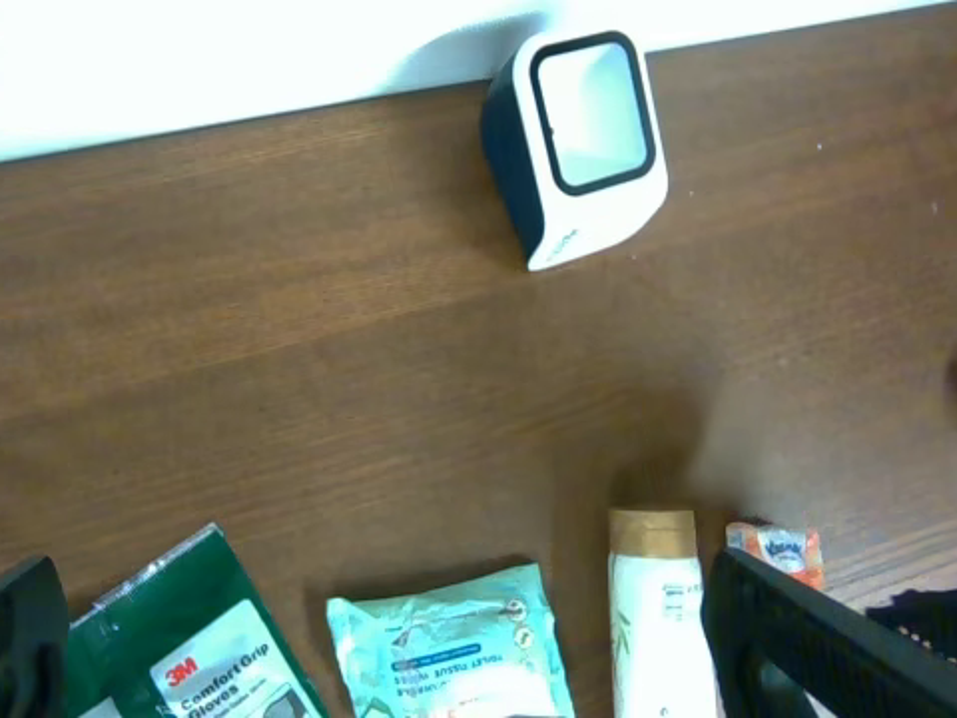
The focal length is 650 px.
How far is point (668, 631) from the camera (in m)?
0.355
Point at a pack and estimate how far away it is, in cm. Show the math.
Location: (447, 651)
Edges: (343, 677), (555, 640)
Size in the image = sqrt((555 - 343)^2 + (677 - 640)^2) = 215 px
Physical size ≈ 12.1 cm
Depth = focal length * physical size / size in the image = 650 * 12.1 / 215 = 36.6 cm
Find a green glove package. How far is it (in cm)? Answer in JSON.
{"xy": [176, 651], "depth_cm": 33.4}
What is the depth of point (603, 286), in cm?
43.9
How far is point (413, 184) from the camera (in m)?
0.427
